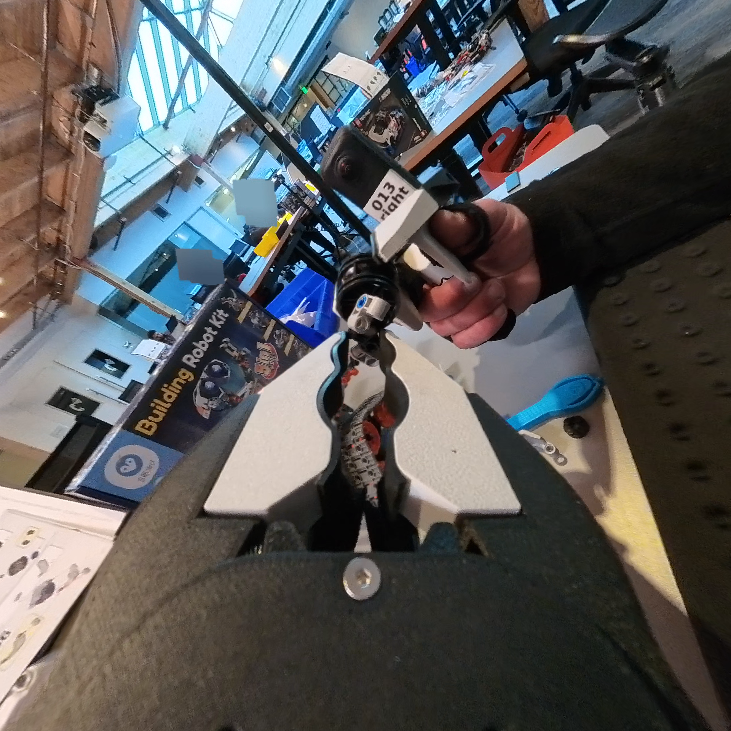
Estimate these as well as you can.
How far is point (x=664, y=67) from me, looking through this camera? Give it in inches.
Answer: 11.8 inches
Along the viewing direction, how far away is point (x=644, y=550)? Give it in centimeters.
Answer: 16.7 centimeters
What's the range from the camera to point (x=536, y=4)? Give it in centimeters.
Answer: 246.0 centimeters
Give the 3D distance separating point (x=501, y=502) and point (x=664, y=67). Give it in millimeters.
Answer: 479 millimeters
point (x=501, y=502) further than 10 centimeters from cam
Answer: no
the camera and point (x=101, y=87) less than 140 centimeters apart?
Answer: no
